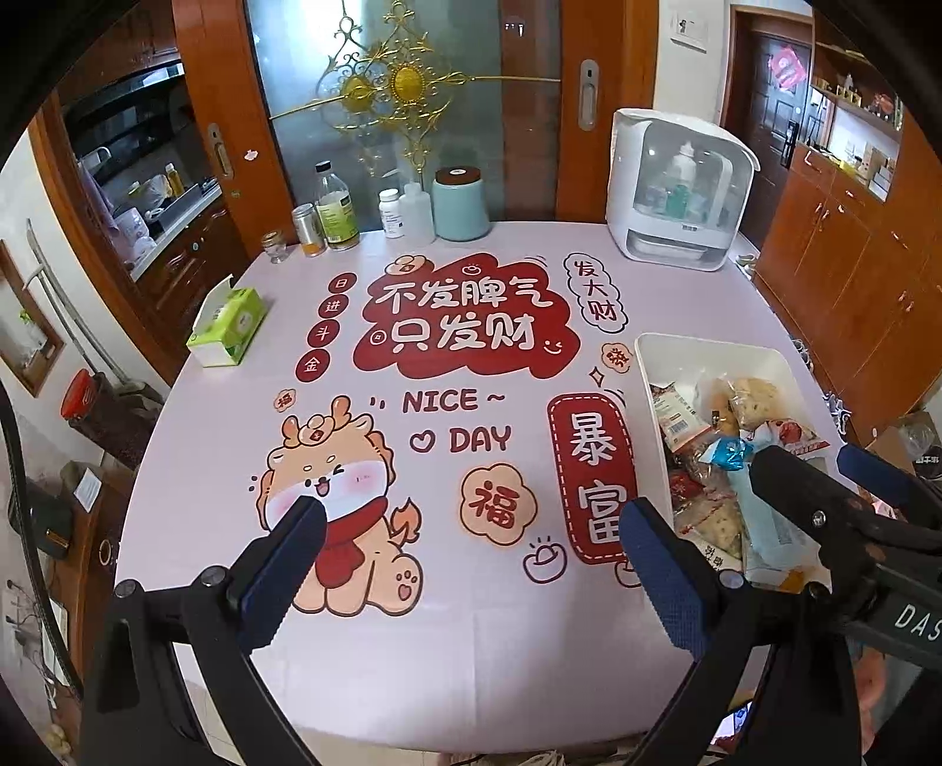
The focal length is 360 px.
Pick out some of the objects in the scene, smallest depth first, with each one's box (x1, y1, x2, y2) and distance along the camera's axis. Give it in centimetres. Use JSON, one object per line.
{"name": "snack package", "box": [680, 529, 743, 573], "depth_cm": 27.3}
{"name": "snack package", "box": [699, 437, 755, 471], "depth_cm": 29.0}
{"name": "snack package", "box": [674, 494, 742, 557], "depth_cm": 29.7}
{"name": "snack package", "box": [668, 468, 704, 510], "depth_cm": 30.4}
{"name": "snack package", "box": [729, 378, 788, 431], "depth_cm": 32.7}
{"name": "snack package", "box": [651, 384, 710, 453], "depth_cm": 34.7}
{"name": "snack package", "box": [694, 377, 740, 437], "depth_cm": 36.6}
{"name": "green tissue box", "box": [187, 276, 267, 367], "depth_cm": 47.4}
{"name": "white transparent storage box", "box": [606, 109, 759, 270], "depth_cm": 50.9}
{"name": "translucent plastic bottle", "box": [316, 161, 360, 250], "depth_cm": 59.3}
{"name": "translucent plastic bottle", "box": [399, 183, 436, 248], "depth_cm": 59.5}
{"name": "teal canister", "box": [432, 166, 491, 242], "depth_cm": 60.9}
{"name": "metal can", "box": [292, 203, 326, 256], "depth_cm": 61.0}
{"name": "small glass jar", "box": [261, 230, 288, 264], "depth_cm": 65.4}
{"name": "wooden cabinet", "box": [137, 198, 249, 344], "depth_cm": 129.6}

